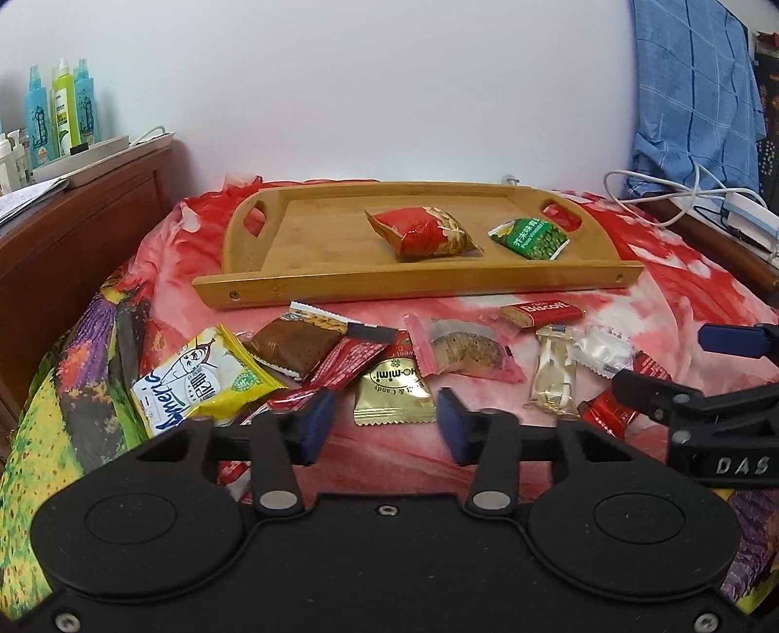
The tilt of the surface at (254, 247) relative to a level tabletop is 50°.
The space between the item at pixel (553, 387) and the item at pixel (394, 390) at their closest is 54 mm.
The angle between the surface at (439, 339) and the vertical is 72°.
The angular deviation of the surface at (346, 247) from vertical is 88°.
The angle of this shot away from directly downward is 53°.
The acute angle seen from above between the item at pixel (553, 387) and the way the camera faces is 16°.
